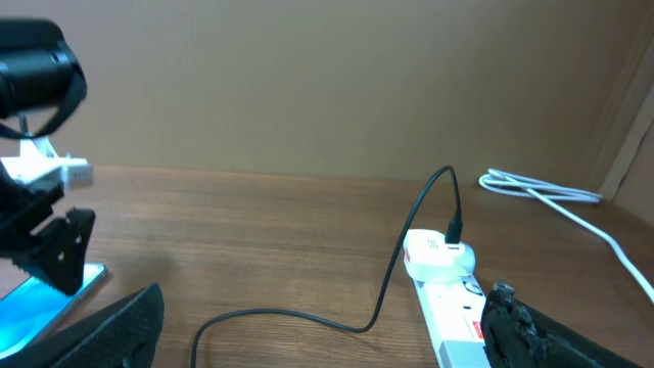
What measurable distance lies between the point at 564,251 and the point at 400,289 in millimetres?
265

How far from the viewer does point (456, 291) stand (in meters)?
0.336

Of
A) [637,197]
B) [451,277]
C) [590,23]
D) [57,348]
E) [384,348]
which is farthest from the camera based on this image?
[637,197]

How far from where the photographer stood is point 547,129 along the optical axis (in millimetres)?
609

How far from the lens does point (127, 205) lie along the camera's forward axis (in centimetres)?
50.1

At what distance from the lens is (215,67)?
560mm

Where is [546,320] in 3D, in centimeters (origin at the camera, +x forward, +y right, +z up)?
(7.3, 4.9, -3.0)

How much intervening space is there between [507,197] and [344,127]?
32.5 cm

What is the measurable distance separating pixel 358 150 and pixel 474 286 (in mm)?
340

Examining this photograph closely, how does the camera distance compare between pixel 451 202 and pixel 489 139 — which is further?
pixel 489 139

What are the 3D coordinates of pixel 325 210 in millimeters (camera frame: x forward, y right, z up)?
(526, 3, -42)

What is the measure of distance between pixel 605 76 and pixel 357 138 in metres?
0.440

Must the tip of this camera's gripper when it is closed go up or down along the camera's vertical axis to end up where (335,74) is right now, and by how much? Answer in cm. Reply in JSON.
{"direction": "up", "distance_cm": 22.1}

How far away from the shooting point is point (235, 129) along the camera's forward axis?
23.90 inches

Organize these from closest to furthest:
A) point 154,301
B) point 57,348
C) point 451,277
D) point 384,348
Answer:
point 57,348 < point 154,301 < point 384,348 < point 451,277

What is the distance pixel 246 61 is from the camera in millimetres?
556

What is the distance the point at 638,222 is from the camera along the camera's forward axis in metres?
0.551

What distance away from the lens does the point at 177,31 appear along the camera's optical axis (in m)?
0.535

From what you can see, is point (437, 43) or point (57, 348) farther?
point (437, 43)

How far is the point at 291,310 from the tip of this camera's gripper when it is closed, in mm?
259

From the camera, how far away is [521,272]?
412 millimetres

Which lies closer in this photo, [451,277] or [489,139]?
[451,277]

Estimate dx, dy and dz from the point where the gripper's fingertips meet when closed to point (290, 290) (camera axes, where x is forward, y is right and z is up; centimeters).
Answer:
(26.6, -3.6, -8.2)

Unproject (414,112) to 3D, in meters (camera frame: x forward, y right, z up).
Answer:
(0.595, 0.163, 0.127)

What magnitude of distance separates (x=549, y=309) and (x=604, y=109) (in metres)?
0.445

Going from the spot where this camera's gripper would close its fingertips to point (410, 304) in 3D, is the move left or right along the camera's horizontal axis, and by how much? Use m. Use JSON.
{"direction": "right", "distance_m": 0.093}

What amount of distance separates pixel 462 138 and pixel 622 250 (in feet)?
0.946
